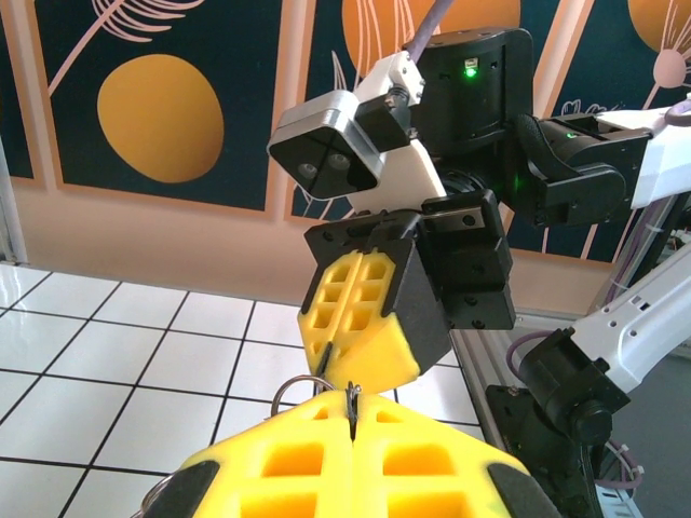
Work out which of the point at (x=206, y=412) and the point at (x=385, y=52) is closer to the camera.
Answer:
Closer: the point at (x=206, y=412)
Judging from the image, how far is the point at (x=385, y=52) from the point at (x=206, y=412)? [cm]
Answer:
approx 50.1 cm
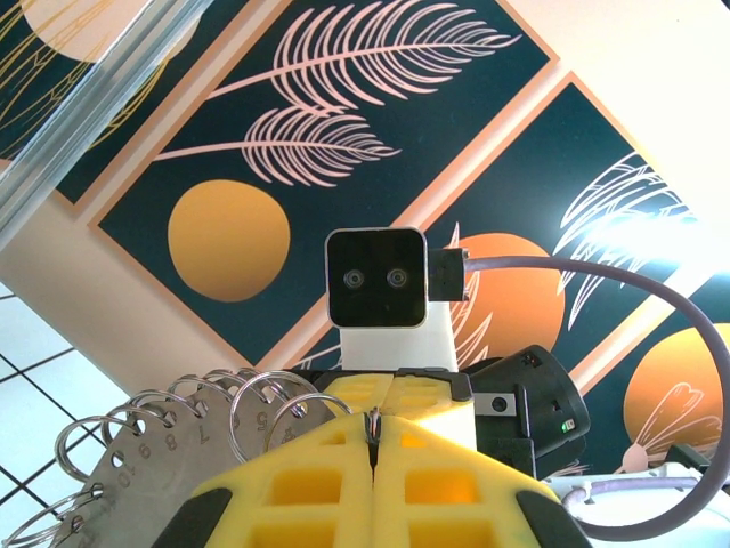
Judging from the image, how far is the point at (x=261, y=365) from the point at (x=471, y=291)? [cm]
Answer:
approx 33.4 cm
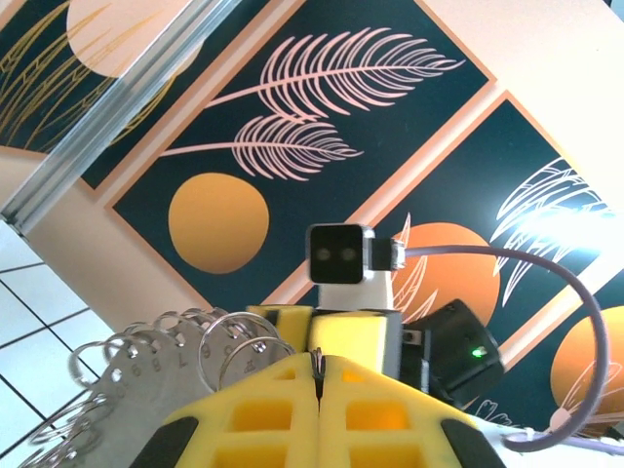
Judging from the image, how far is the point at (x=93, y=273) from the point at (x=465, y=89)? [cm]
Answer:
approx 72.6 cm
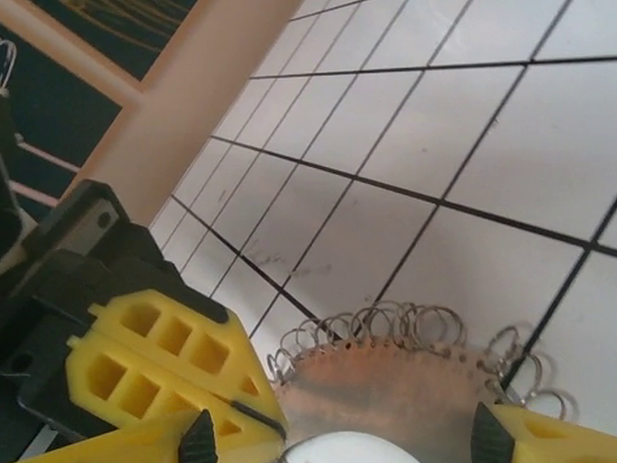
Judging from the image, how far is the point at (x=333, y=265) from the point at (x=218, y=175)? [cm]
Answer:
approx 31.8 cm
